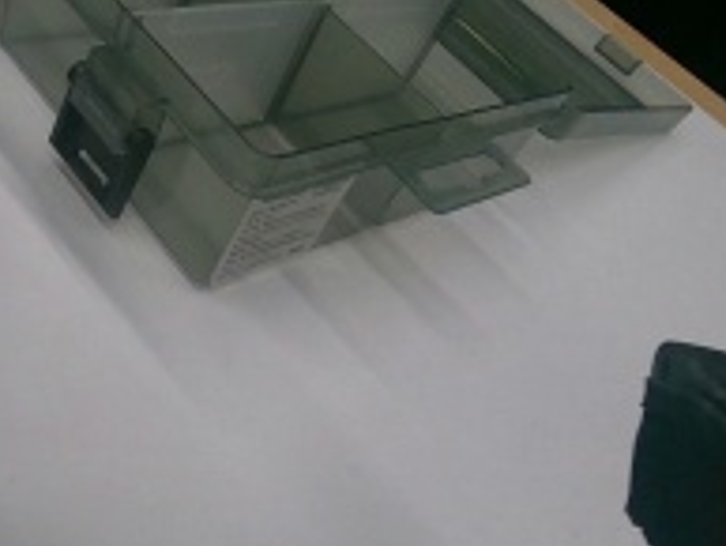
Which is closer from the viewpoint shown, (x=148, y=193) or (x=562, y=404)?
(x=148, y=193)

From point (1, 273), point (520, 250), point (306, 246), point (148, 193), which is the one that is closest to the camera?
point (1, 273)

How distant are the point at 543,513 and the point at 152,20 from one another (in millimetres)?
142

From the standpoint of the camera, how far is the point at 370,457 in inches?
7.08

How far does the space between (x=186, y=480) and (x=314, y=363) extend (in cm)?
4.8

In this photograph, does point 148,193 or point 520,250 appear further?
point 520,250

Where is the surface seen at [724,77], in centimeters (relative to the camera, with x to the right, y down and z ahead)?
(69.9, -38.4, 180.6)

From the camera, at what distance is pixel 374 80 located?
21.7 centimetres

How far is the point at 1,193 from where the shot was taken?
0.590 feet

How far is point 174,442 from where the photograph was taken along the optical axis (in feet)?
0.517

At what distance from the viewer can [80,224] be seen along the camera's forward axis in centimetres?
18.6

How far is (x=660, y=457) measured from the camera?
3.66 inches

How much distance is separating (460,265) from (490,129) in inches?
1.64

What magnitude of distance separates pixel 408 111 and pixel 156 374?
3.68 inches

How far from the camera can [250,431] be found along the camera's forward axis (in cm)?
16.9

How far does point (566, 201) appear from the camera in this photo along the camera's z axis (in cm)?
30.0

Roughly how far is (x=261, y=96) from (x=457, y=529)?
0.128 m

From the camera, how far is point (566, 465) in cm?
20.8

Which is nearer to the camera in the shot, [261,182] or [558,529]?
[261,182]

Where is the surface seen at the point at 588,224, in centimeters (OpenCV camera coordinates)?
(7.4, -1.6, 29.6)

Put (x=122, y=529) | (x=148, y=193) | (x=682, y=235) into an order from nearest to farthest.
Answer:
(x=122, y=529) → (x=148, y=193) → (x=682, y=235)

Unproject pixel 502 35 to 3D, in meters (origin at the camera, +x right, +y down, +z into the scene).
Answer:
(0.041, -0.072, 0.267)
